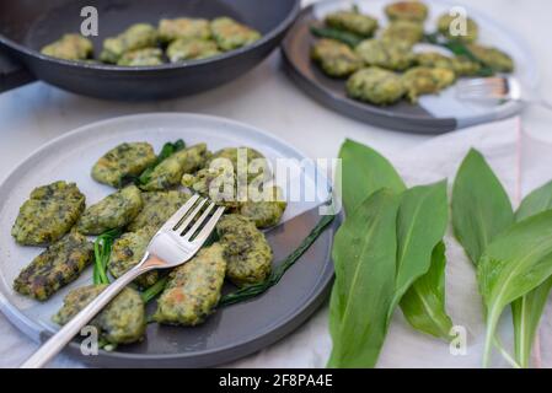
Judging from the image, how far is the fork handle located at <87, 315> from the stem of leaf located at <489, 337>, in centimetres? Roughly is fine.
27 cm

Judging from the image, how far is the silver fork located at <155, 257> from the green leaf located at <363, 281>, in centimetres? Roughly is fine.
14 cm

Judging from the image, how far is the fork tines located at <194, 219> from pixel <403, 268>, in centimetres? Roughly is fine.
16 cm

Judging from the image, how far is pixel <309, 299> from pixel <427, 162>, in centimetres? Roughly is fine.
20 cm

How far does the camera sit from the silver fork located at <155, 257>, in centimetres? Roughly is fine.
70 cm, roughly.

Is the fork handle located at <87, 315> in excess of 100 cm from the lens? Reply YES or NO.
NO

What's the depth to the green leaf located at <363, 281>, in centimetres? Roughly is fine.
70 cm, roughly.

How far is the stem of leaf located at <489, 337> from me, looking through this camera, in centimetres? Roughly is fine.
The depth is 68 cm.

